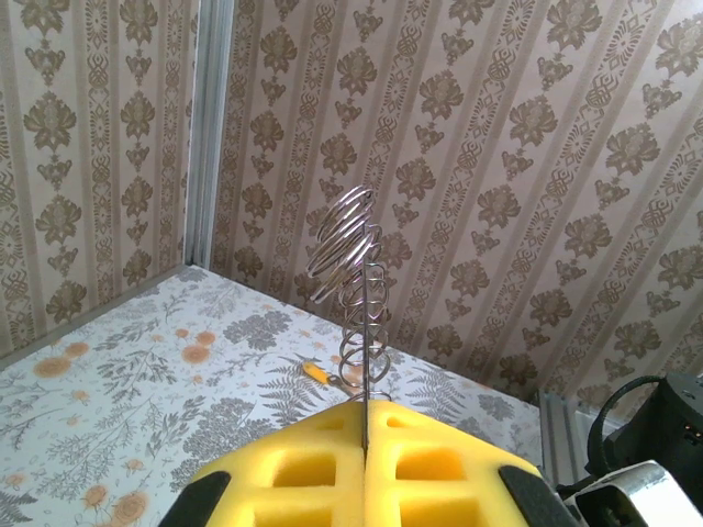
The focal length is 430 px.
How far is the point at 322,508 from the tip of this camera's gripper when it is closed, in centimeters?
3.7

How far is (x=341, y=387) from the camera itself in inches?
26.05

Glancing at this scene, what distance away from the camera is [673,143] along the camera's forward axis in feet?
1.903

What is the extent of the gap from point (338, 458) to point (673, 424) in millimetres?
242

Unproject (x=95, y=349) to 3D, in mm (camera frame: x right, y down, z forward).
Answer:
(-374, 123, 609)

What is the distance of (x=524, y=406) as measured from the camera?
0.720 m

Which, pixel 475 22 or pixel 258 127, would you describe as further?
pixel 258 127

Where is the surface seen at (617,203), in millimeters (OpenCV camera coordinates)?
(389, -90, 628)

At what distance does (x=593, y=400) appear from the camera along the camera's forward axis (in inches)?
29.43

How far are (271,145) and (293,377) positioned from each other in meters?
0.412

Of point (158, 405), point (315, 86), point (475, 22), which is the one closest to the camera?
point (158, 405)

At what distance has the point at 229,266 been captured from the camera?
0.915 metres

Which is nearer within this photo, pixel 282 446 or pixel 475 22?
pixel 282 446

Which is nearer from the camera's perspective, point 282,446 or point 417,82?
point 282,446

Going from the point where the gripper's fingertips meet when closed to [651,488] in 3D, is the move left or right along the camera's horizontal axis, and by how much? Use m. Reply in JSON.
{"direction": "right", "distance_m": 0.116}

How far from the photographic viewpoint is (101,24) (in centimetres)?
54.8

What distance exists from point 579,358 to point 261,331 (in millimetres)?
547

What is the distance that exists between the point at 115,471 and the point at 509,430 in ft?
1.771

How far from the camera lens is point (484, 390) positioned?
0.735 meters

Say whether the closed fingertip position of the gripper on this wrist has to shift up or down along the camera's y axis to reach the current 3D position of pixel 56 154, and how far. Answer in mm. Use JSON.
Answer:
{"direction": "up", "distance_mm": 178}

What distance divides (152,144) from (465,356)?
0.663 meters

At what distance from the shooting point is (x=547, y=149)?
2.079 feet

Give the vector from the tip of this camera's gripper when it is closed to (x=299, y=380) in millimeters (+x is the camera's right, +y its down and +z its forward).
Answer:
(-87, 143, 560)

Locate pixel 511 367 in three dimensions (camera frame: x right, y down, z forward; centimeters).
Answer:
(28.4, 18.7, 77.5)

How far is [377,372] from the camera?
707 mm

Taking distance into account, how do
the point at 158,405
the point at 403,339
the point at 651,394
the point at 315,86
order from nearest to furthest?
1. the point at 651,394
2. the point at 158,405
3. the point at 315,86
4. the point at 403,339

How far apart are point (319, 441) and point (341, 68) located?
27.85 inches
